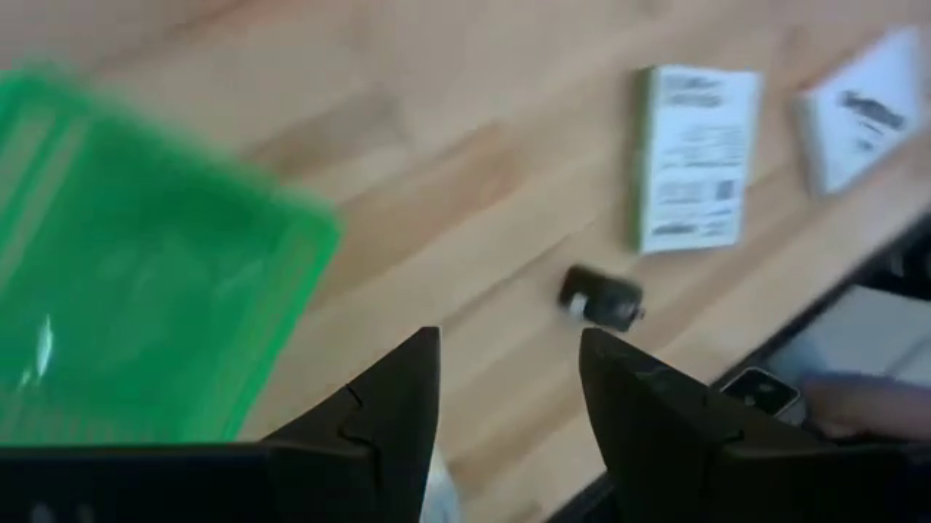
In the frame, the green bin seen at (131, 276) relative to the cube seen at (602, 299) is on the left.
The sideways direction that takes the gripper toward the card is right.
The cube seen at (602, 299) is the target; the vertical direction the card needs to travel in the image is down.
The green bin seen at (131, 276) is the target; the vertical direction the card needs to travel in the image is down.
